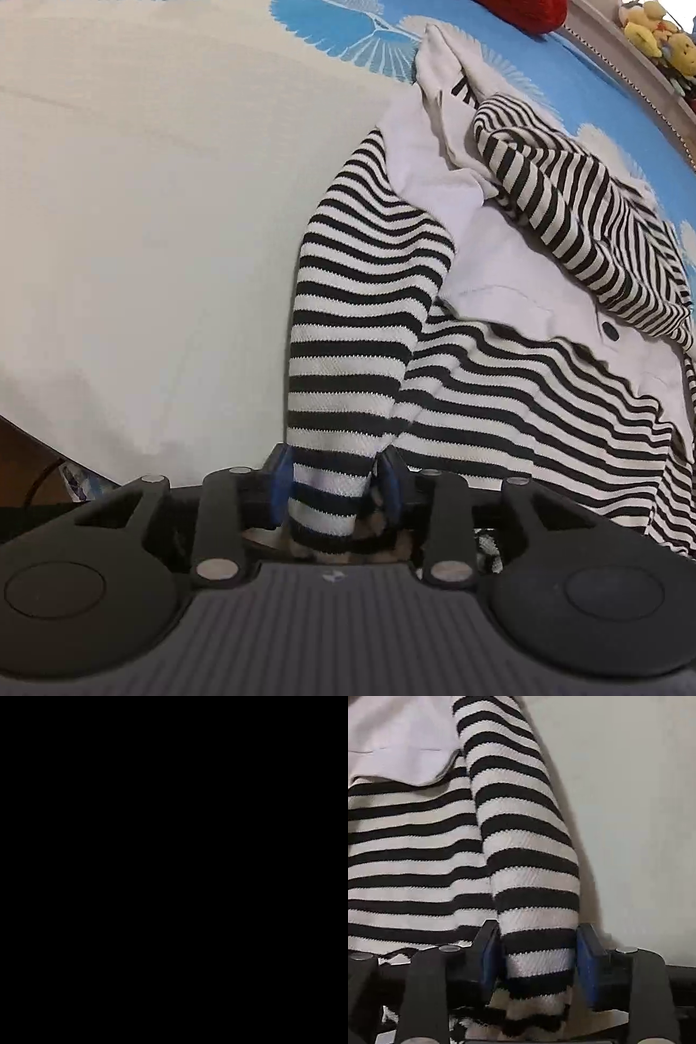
Check if the plain white woven panel located at (355, 725) is closer to camera than the surface at (610, 993). Answer in JSON.
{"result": false}
Check if the surface at (632, 809) is closer to camera than the surface at (450, 731). Answer in JSON.
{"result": true}
What's the depth to the surface at (610, 819), in inches? Answer in JSON.
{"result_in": 7.9}
What is the depth value of the surface at (395, 749), in inches? Answer in JSON.
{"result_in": 9.0}
